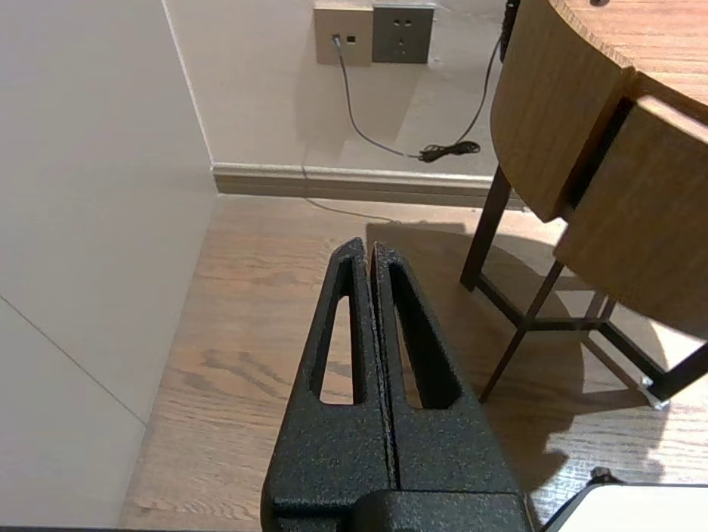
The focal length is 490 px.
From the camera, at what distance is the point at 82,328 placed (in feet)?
2.17

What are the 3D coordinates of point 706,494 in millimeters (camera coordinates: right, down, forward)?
(355, 230, 507)

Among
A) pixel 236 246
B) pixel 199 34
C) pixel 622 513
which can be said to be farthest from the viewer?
pixel 236 246

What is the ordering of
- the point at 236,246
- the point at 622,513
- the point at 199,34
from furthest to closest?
1. the point at 236,246
2. the point at 199,34
3. the point at 622,513

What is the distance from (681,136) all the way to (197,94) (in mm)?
788

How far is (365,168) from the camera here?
1.08m

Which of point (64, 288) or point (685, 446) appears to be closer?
point (64, 288)

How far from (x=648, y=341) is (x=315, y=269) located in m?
0.67

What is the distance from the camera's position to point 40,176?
0.54m

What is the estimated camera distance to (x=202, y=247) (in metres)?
1.09

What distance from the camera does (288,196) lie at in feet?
3.91

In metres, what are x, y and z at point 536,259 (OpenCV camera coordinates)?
(0.394, -0.015, 1.091)

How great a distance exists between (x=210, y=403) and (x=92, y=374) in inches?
9.49

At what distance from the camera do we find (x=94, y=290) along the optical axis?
2.207 feet

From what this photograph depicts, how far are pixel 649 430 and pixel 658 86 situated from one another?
0.73 meters

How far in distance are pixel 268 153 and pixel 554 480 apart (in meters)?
0.79

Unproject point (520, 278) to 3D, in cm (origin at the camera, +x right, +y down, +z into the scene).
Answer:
(35.2, 2.5, 106.2)

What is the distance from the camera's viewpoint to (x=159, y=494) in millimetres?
791

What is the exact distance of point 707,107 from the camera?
0.983ft

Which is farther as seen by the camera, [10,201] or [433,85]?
[433,85]

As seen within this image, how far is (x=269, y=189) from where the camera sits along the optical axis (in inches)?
45.58

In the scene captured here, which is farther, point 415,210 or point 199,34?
point 415,210

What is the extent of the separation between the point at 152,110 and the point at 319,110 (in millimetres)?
303
